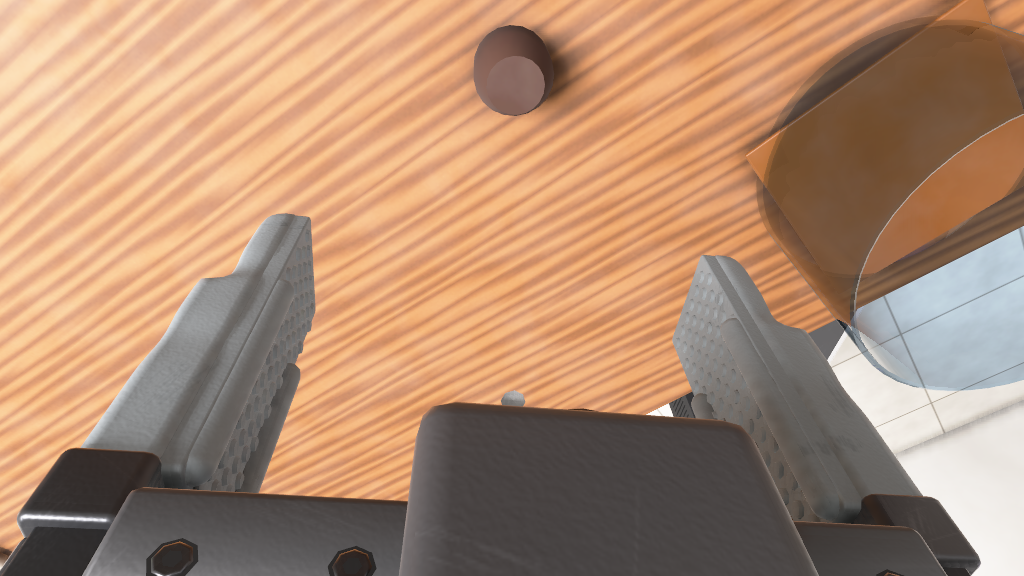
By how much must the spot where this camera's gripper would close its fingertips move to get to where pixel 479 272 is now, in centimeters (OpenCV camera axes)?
(-2.2, -1.0, 29.6)

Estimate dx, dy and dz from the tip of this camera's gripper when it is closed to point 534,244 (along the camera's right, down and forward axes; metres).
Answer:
(0.018, -0.030, 0.285)

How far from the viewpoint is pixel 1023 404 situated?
1.667 m

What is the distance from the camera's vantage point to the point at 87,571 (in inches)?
2.39

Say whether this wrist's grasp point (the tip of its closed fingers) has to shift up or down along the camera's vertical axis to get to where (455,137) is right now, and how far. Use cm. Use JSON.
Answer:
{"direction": "up", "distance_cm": 9.4}

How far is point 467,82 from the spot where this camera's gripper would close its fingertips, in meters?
0.251

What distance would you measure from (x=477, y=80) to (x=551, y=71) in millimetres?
42

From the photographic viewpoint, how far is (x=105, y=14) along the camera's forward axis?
13.55 inches

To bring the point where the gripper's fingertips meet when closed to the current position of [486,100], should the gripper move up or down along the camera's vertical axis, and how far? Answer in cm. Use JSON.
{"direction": "up", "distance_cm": 10.5}

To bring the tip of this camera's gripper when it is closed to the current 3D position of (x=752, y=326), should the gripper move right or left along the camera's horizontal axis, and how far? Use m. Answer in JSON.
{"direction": "right", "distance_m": 0.052}

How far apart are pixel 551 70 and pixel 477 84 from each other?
0.042 metres

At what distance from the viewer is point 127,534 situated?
6.4 centimetres

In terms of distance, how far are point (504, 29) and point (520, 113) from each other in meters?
0.050

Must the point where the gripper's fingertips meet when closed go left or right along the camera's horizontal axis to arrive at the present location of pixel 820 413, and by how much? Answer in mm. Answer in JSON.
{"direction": "right", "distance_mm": 56}

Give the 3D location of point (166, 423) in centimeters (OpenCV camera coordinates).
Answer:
(-4.9, 1.9, 8.8)

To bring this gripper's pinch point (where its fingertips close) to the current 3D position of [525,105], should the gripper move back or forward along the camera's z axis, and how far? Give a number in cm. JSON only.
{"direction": "forward", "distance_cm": 18.6}

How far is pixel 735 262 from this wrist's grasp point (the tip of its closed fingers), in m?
0.057

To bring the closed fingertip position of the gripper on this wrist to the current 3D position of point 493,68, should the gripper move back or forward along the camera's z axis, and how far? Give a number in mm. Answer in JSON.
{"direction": "forward", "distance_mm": 174}

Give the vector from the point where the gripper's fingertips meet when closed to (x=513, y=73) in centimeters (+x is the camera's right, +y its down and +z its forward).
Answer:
(0.3, -11.4, 17.6)

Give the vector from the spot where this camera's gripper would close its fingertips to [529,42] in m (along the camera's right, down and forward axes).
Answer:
(0.011, -0.133, 0.181)
